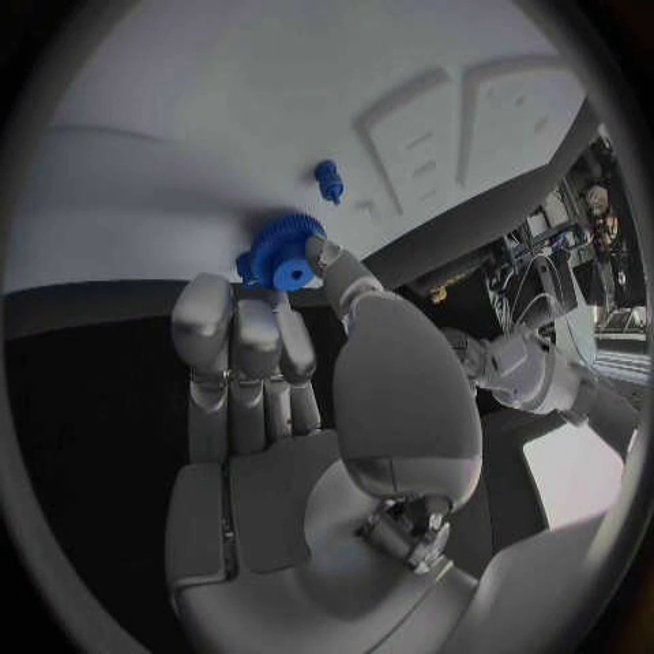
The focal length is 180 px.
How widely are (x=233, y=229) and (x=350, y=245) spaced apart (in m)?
0.129

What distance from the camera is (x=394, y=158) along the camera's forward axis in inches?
3.46

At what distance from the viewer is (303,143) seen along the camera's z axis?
74mm

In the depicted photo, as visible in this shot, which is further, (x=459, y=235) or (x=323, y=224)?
(x=459, y=235)

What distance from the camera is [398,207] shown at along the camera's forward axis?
0.148 m

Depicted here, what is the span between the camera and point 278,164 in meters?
0.081

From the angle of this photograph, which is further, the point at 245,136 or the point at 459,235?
the point at 459,235

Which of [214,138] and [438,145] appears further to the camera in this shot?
[438,145]

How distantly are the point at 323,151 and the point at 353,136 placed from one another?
0.057 feet

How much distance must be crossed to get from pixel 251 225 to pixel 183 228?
4.6cm

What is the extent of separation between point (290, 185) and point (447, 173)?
0.124 metres

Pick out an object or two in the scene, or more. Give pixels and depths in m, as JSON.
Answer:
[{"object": "blue gear", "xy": [285, 255], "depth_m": 0.123}]

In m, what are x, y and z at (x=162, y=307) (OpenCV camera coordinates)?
(-0.178, -0.018, 0.161)

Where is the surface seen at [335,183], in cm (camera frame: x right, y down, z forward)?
(0.8, -6.3, 8.9)

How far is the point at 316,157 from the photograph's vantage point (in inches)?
3.32

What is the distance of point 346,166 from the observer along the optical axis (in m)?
0.096

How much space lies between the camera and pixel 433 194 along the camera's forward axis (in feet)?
0.426

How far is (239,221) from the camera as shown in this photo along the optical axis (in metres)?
0.107
